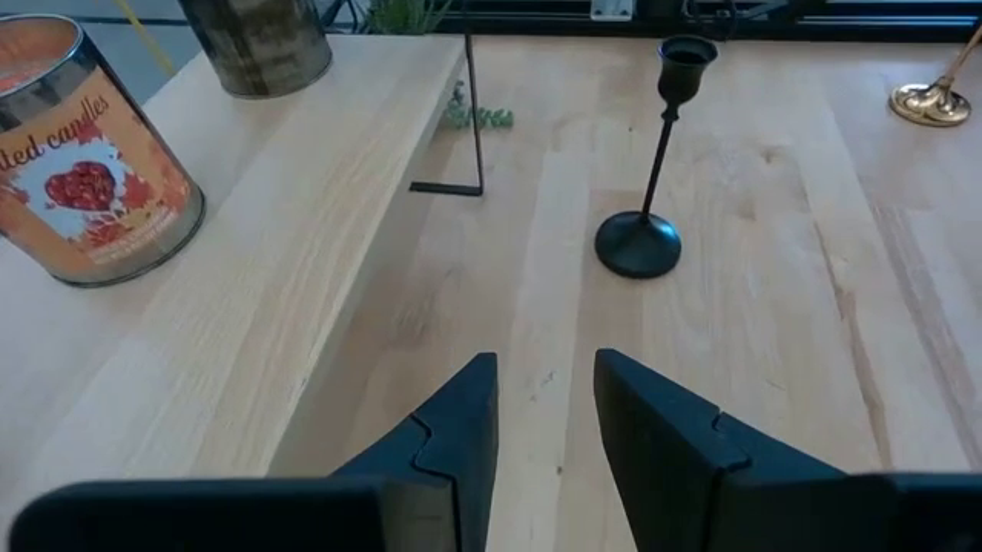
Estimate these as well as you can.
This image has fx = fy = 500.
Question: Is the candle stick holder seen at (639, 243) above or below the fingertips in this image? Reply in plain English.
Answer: In the image, the candle stick holder seen at (639, 243) is above the fingertips.

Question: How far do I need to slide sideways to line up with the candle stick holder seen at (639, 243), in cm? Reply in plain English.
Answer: The off-center distance of the candle stick holder seen at (639, 243) from the gripper centerline is 10.4 centimeters to the right.

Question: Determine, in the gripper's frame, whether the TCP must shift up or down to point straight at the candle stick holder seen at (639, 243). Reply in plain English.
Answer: In the tool frame, pointing straight at the candle stick holder seen at (639, 243) requires the gripper to move down.

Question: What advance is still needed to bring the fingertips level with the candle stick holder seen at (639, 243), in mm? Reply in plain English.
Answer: The forward offset of the candle stick holder seen at (639, 243) from the gripper's fingertips along the gripper's axis is 289 millimeters.

